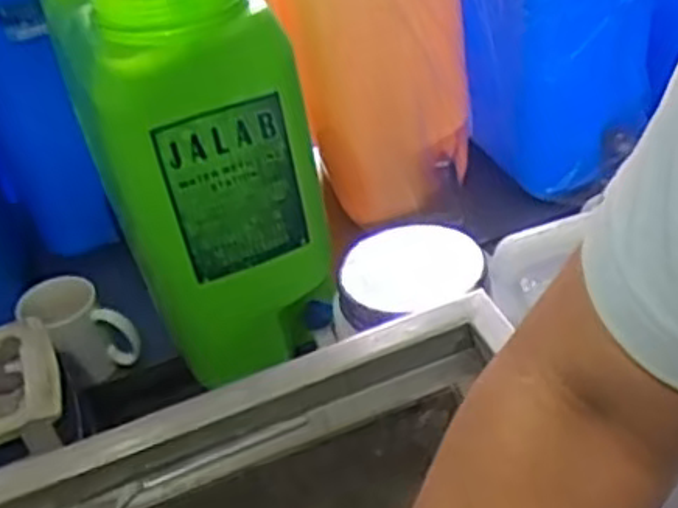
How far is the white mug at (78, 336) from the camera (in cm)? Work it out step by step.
Edge pixels: (38, 283), (125, 368)
Actual span: about 12.9 cm
Span in the image = sqrt((125 - 38)^2 + (368 - 283)^2) = 122 px
Focal length: about 890 px
Distance from the camera = focal length * actual span / span in the image = 890 * 12.9 / 122 = 94.1 cm
